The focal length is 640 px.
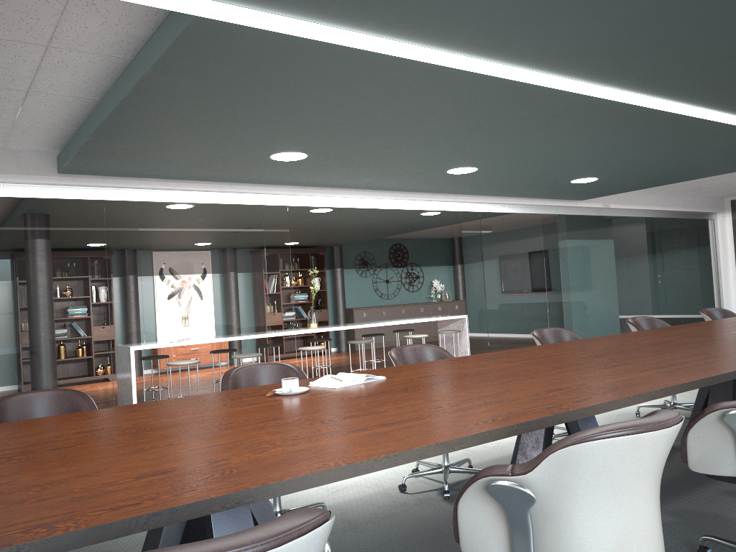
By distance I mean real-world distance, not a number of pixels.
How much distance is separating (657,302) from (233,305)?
20.0ft

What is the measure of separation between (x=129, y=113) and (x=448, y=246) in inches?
458

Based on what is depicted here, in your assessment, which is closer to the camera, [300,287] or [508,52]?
[508,52]

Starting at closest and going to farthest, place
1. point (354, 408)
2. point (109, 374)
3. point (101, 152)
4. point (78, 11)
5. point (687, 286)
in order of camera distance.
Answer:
point (354, 408)
point (78, 11)
point (101, 152)
point (109, 374)
point (687, 286)

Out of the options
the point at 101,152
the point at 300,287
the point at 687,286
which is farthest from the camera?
the point at 300,287

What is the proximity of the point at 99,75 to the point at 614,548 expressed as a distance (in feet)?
9.53

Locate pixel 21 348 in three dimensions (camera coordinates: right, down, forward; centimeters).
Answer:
(-234, 49, 430)

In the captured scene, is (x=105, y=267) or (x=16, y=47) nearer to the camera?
(x=16, y=47)

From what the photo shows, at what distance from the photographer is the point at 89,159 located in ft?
13.3

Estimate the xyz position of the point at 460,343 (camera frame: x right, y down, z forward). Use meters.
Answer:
(1.31, 0.95, 9.02)

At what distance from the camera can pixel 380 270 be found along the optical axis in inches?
521

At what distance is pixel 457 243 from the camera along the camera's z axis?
14240 mm

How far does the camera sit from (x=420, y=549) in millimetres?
2651

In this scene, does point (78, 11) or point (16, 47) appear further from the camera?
point (16, 47)

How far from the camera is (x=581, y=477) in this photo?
4.51 feet

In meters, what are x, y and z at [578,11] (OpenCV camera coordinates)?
(0.75, -0.94, 2.27)

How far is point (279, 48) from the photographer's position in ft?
8.01

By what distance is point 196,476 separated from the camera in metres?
1.36

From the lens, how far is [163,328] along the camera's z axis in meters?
4.85

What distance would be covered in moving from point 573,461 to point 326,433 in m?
0.65

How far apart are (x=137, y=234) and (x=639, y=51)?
360 cm

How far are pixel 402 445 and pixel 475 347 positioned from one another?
5.29 metres

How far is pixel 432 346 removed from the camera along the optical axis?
3743 millimetres
